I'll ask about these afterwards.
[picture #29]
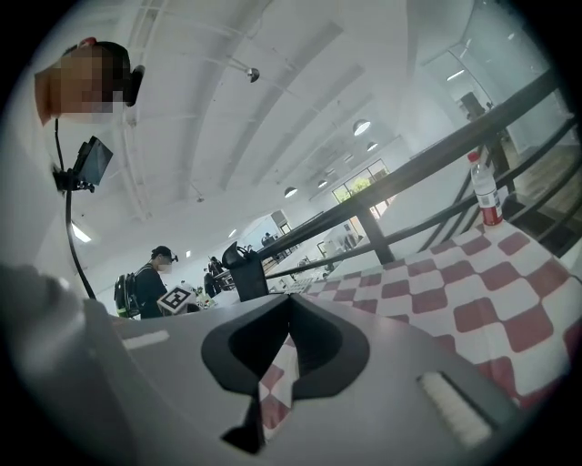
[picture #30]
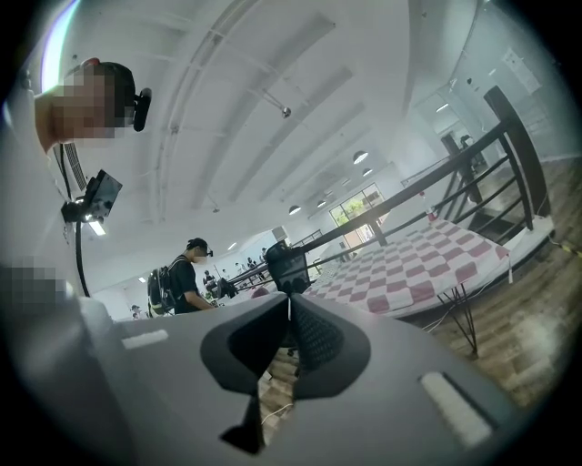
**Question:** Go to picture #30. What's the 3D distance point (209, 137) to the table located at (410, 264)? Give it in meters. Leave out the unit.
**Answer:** 3.74

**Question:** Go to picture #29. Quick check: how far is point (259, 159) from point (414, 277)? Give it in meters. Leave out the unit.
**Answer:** 4.90

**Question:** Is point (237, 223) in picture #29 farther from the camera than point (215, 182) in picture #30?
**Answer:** yes

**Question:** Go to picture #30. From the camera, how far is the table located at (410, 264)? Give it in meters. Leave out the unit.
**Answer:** 0.53

